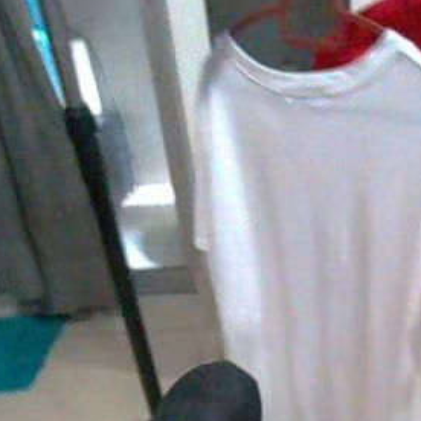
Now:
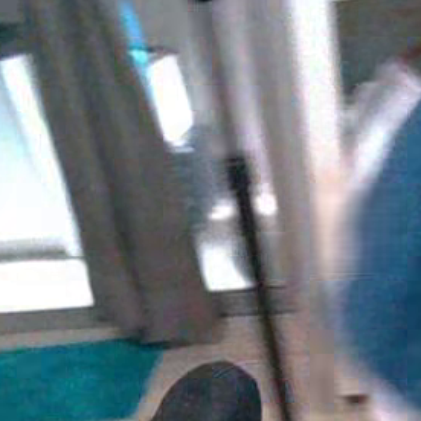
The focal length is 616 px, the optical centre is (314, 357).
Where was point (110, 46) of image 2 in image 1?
[4, 23]
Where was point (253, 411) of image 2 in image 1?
on the gripper
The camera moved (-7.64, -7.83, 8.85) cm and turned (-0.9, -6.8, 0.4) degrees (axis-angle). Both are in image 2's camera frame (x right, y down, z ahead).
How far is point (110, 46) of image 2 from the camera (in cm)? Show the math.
Same point in image 1: (4, 23)
Lens distortion: too large to triangulate
Depth ≈ 115.3 cm
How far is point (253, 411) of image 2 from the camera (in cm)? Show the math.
Same point in image 1: it moves with the camera, so can't triangulate
Depth ≈ 9.8 cm
